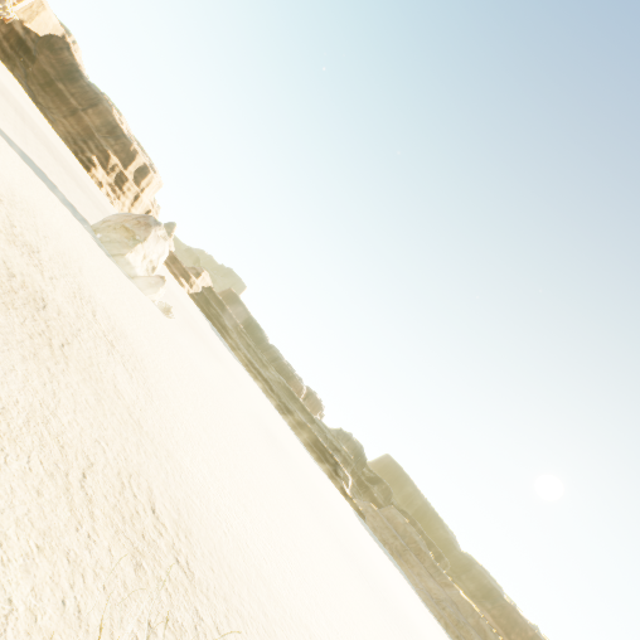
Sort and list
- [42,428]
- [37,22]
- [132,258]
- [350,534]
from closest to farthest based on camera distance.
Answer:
[42,428], [132,258], [350,534], [37,22]

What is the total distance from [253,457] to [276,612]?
11870mm

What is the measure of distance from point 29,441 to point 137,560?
2073mm

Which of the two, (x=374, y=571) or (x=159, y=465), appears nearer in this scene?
(x=159, y=465)

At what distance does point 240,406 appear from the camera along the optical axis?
31.5 metres

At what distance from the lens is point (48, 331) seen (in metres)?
7.79

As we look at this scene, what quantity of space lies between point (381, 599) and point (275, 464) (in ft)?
36.7

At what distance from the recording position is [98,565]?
168 inches

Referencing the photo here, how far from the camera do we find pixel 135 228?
2727 cm

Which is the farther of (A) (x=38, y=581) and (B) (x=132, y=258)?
(B) (x=132, y=258)

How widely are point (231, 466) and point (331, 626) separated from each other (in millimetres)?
5742

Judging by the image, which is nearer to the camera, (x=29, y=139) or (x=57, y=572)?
(x=57, y=572)

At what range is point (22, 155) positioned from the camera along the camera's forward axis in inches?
860

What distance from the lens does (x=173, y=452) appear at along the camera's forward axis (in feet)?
30.4

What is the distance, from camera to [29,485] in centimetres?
421

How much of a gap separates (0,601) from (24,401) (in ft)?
9.91

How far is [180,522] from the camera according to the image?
273 inches

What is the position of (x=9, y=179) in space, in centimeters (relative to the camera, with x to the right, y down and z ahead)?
(-1140, -506, 1468)

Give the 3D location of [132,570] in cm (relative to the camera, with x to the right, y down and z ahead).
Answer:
(-238, 317, 474)

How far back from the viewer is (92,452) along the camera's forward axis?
593 cm

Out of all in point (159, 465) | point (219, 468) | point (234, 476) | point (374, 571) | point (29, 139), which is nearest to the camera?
point (159, 465)

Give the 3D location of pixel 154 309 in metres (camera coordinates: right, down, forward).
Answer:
(-10.99, -0.59, 26.15)

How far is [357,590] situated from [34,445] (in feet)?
63.3
